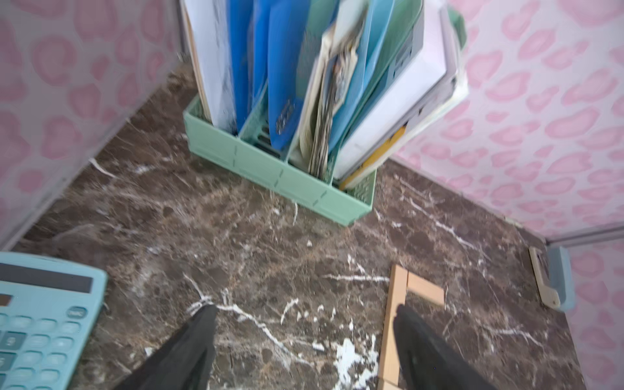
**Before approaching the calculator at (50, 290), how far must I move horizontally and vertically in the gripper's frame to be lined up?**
Go 27.3cm to the left and 10.3cm down.

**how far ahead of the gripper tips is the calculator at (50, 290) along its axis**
I'd say 10.3cm.

